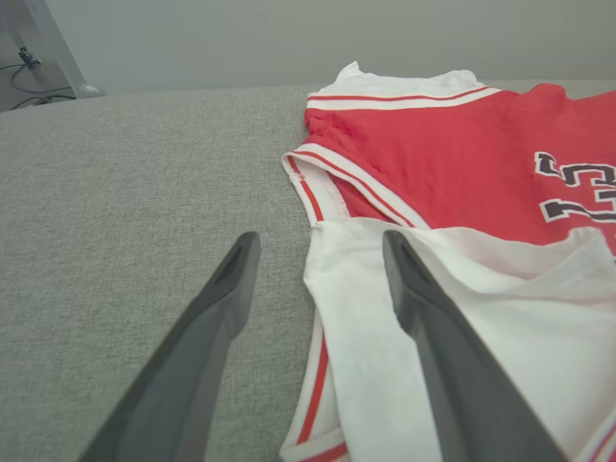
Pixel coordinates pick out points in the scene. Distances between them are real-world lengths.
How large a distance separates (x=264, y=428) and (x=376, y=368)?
0.148 feet

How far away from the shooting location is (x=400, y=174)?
0.590ft

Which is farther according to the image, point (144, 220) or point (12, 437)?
point (144, 220)

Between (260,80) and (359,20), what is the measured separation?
16.2cm

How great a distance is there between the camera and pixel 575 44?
436 millimetres

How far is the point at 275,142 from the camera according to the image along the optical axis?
20.3 cm

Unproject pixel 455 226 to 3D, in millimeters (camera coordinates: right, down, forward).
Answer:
(75, -2, 157)

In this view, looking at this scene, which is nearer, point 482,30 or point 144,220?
point 144,220

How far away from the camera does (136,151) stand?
19.8cm

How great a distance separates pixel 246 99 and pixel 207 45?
255 mm

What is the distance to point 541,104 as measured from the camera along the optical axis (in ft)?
0.72

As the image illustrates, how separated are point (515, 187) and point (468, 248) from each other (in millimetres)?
57

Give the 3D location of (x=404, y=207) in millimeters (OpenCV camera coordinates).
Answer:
(50, -12, 163)

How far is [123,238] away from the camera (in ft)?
0.51

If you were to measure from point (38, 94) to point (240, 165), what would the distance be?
3.385 feet

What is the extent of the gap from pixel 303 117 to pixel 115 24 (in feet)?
1.18

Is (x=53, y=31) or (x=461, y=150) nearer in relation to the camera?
(x=461, y=150)

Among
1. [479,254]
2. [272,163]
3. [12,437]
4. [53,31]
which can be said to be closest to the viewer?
[12,437]

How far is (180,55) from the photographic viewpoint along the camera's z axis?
43.0cm

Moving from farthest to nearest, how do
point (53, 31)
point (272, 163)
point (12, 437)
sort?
point (53, 31), point (272, 163), point (12, 437)

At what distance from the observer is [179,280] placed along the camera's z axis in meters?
0.14

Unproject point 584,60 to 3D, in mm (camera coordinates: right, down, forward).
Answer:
(429, -265, 456)

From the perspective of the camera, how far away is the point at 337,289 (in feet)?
0.45
